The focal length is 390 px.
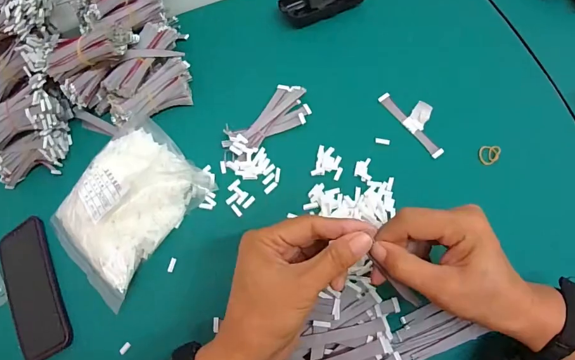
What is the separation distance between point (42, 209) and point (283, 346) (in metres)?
0.343

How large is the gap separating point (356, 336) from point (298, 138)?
0.202m

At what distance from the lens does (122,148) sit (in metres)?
0.392

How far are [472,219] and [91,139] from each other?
1.388 feet

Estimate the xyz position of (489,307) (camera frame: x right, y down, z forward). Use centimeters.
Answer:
(13.1, 8.2, 21.9)

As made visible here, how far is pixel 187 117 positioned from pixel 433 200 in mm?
274

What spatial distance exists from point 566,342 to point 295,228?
0.224m

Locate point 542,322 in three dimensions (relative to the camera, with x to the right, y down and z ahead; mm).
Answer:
(178, 99, 216)

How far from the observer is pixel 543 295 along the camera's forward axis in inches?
8.94

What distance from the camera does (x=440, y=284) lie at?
226mm

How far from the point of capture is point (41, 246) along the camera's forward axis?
0.373 m

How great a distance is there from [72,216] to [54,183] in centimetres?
8.6

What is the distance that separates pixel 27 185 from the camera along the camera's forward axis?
418 millimetres

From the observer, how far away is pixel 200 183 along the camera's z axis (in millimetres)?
384

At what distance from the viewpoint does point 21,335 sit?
13.10 inches

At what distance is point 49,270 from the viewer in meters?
0.362

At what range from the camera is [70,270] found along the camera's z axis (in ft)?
1.189

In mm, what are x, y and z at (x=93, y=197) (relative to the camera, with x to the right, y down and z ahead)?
(-193, 16, 353)
